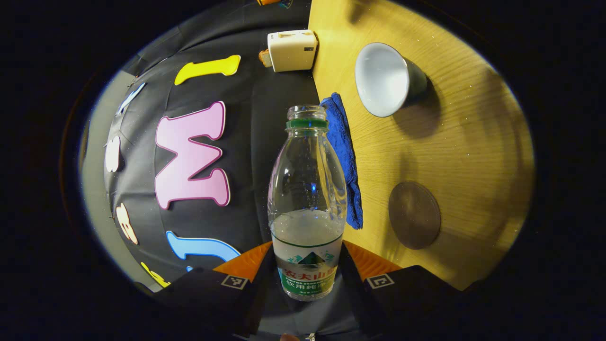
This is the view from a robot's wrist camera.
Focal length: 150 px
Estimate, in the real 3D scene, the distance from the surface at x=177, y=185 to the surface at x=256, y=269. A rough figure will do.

About 42cm apart.

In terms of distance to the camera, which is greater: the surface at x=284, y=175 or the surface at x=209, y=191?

The surface at x=209, y=191.

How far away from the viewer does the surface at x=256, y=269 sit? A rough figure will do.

Depth: 9cm.

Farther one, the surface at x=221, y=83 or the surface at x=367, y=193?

The surface at x=221, y=83.

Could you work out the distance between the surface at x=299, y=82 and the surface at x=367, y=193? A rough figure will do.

Close to 47cm.

